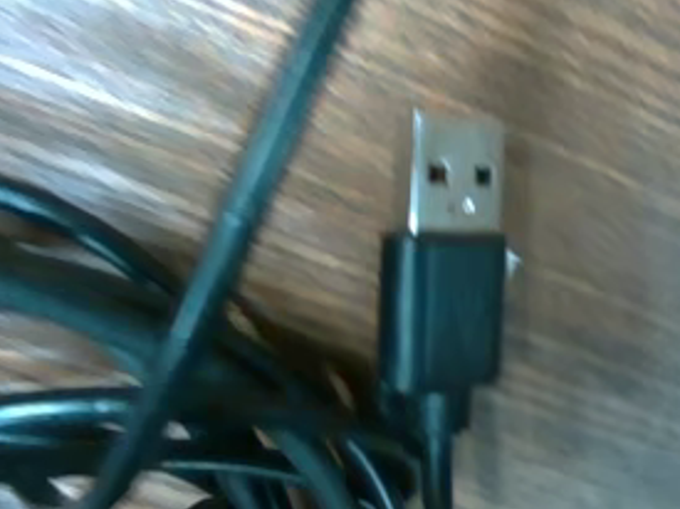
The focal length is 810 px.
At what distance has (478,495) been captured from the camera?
11.1cm

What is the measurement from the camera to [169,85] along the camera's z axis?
0.10 m

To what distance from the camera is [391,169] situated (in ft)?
0.32

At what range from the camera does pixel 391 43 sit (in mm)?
94

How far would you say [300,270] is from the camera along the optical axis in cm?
10.3

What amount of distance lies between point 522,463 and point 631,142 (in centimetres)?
4.7

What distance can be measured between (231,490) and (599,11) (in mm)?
73

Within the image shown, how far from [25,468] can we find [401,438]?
1.74 inches

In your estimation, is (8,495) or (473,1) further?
(8,495)

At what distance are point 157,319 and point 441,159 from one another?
0.04 metres

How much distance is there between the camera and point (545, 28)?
0.09 meters

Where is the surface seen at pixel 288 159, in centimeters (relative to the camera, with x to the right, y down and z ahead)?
(-0.6, -1.1, 9.9)

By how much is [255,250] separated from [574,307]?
0.04m

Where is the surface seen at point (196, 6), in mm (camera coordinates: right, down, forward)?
(-16, -28, 95)

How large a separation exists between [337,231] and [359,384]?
2.0 cm

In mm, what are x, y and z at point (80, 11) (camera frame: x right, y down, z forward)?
(-28, -27, 95)

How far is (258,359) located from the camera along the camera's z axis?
0.322 ft

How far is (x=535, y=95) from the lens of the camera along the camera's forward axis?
9.5 cm

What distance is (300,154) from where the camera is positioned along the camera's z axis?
9.9 cm
